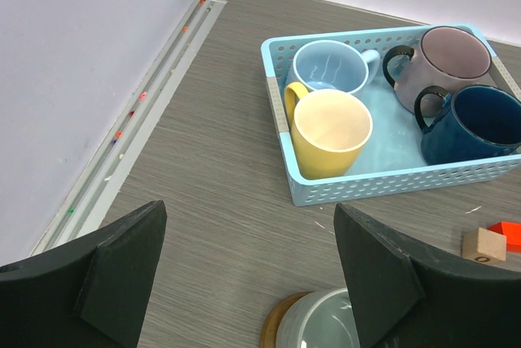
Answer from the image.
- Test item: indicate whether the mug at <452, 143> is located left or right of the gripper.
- Right
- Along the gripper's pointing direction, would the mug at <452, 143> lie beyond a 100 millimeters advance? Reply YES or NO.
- YES
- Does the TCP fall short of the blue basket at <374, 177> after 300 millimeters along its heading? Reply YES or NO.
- NO
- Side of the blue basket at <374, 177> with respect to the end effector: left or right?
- Right
